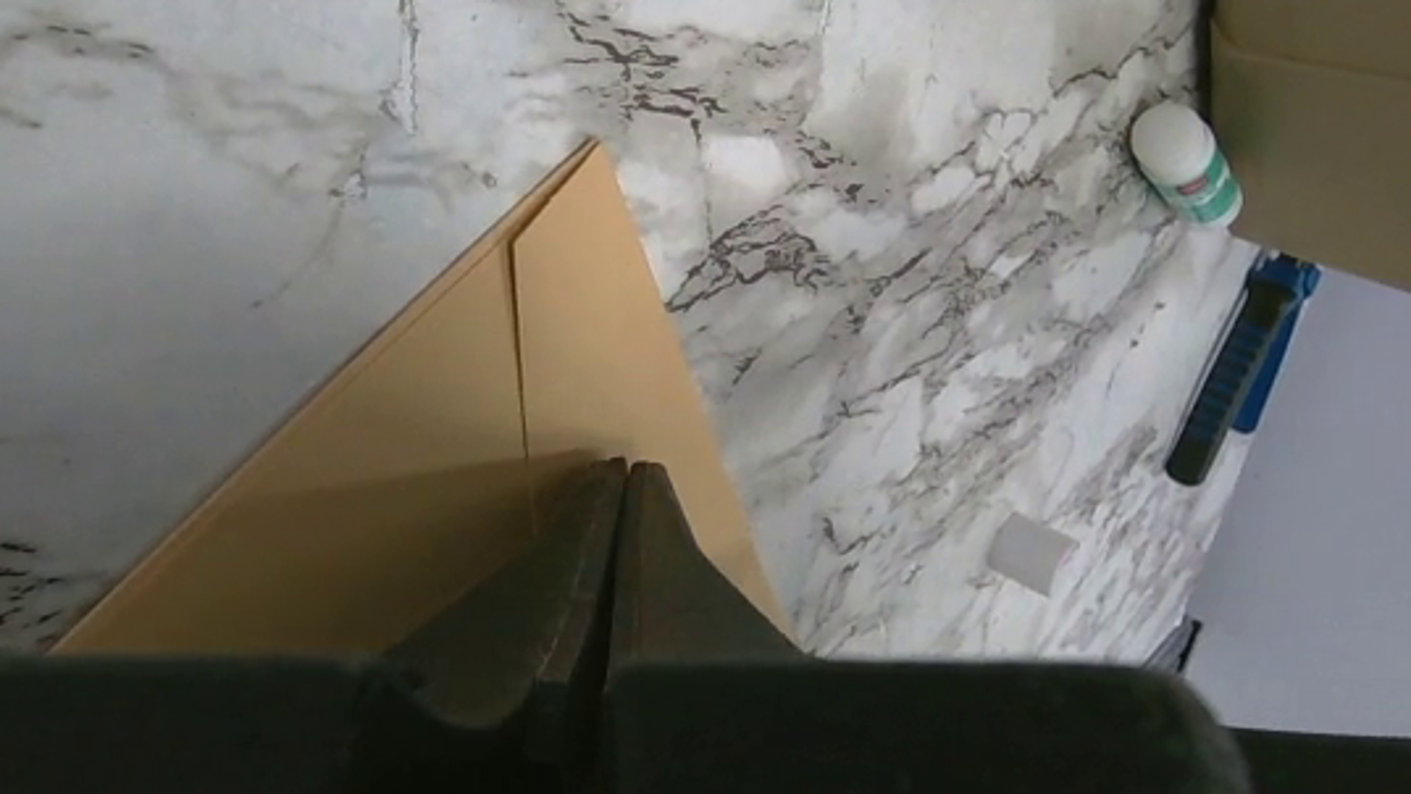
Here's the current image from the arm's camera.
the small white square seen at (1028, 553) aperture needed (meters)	0.020
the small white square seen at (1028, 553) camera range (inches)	12.3
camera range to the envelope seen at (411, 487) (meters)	0.123
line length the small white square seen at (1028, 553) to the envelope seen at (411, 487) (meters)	0.241
